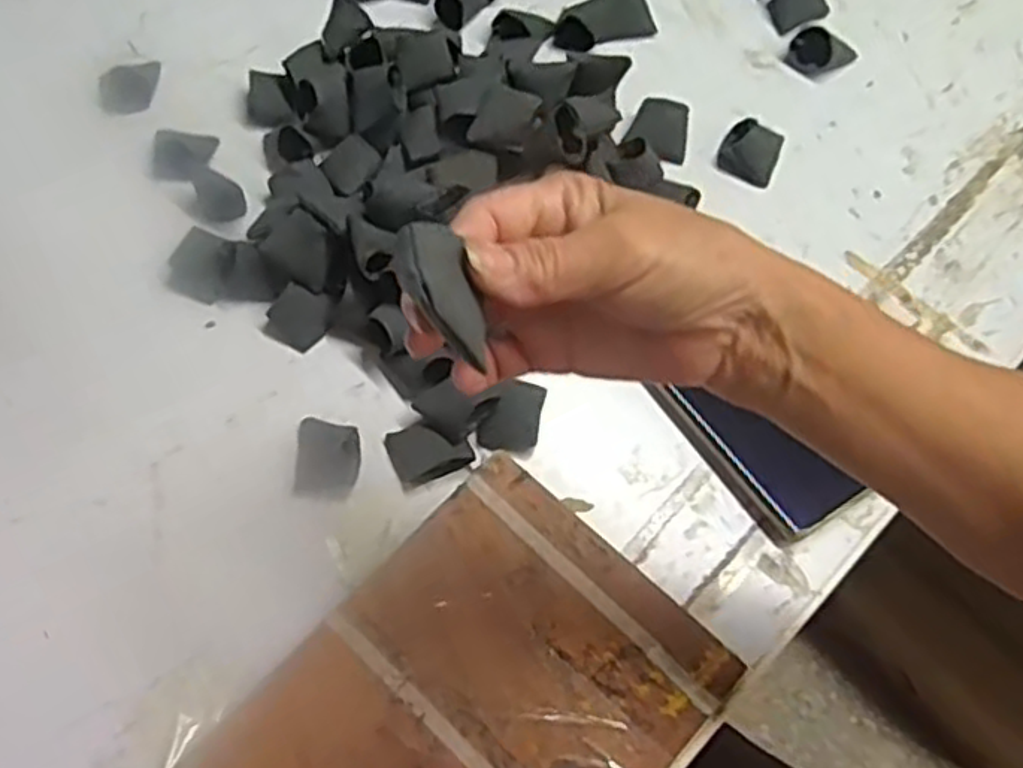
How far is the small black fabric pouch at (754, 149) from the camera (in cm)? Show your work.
Opposite edges: (761, 124), (736, 179)
Actual span ≈ 4.2 cm
Span in pixels = √((761 − 736)² + (179 − 124)²) = 60 px
Focal length ≈ 870 px
Distance from the camera = focal length × actual span / span in pixels = 870 × 4.2 / 60 = 60.9 cm
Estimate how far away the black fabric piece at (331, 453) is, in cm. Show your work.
Opposite edges: (326, 421), (326, 499)
Actual span ≈ 4.6 cm
Span in pixels = 499 − 421 = 78 px
Distance from the camera = focal length × actual span / span in pixels = 870 × 4.6 / 78 = 51.3 cm
